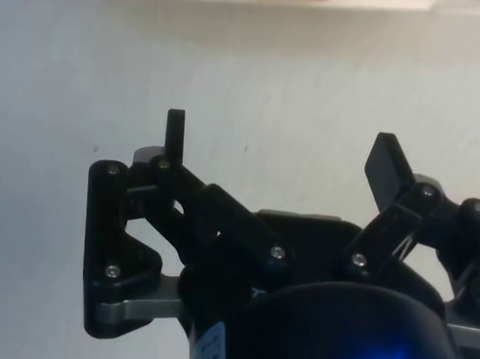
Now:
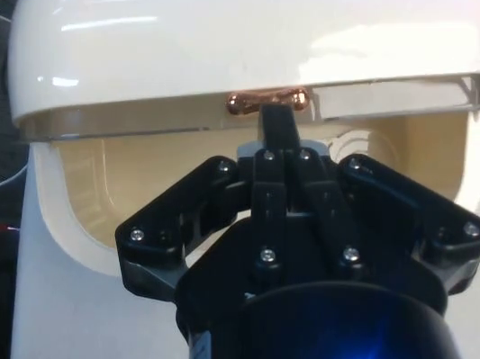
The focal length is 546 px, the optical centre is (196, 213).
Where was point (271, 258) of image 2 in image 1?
moved
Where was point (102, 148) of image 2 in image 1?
out of view
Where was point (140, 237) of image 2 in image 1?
moved
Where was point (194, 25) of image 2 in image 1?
out of view
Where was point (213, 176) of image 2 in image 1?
moved
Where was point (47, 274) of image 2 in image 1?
out of view
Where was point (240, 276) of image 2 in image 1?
moved
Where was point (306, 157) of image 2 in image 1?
moved
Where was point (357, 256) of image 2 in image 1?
moved
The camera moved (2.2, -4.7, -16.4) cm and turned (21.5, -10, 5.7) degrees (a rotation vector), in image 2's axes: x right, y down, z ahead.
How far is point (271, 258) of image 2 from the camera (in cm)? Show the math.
Same point in image 1: it moved, so can't triangulate
Depth ≈ 13.4 cm
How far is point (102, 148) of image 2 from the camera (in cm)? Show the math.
Same point in image 1: out of view, so can't triangulate
Depth ≈ 55.5 cm
